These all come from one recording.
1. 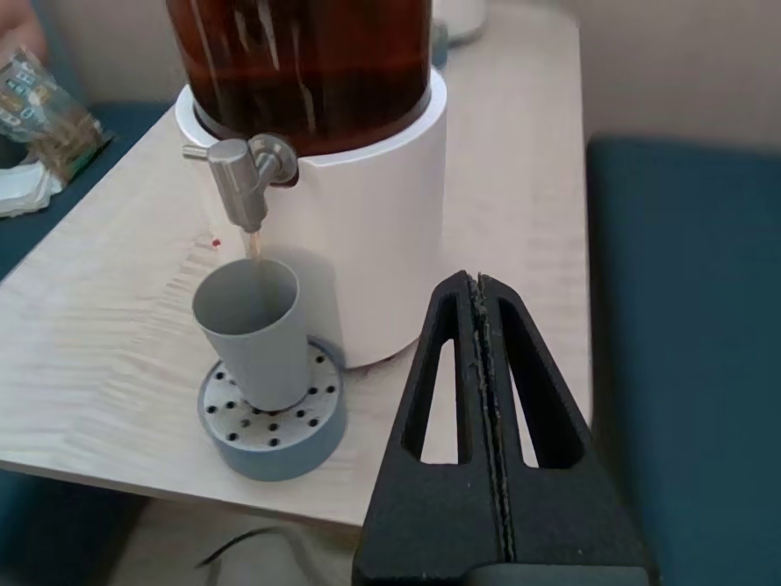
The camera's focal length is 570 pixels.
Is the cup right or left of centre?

left

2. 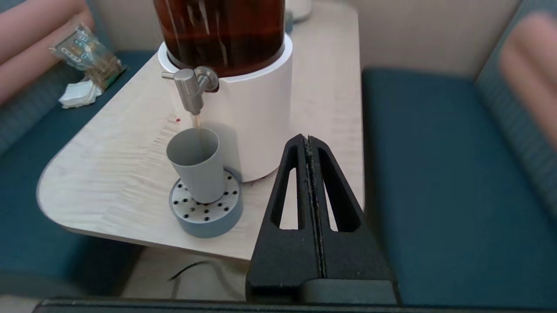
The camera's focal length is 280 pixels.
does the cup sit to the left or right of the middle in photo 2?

left

